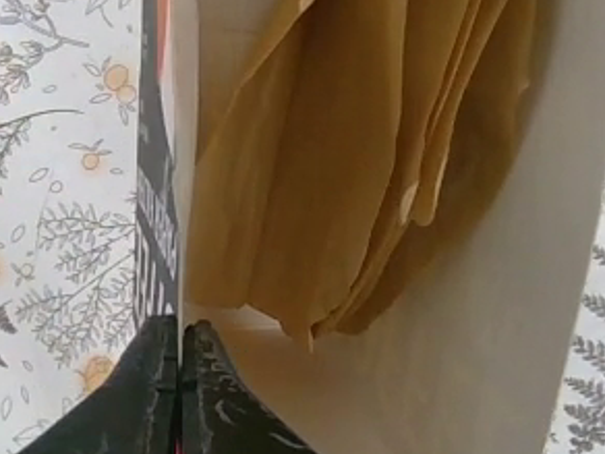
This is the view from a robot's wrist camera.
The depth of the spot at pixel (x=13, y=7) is 389 millimetres.
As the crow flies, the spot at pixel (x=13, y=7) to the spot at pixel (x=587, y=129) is 334 millimetres.
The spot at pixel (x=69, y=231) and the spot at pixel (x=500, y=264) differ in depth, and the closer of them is the spot at pixel (x=500, y=264).
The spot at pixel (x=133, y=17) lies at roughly 379 millimetres from the camera.
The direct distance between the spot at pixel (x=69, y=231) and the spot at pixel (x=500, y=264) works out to 287 millimetres.
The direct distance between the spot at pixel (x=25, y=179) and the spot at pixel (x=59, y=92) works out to 47 millimetres.
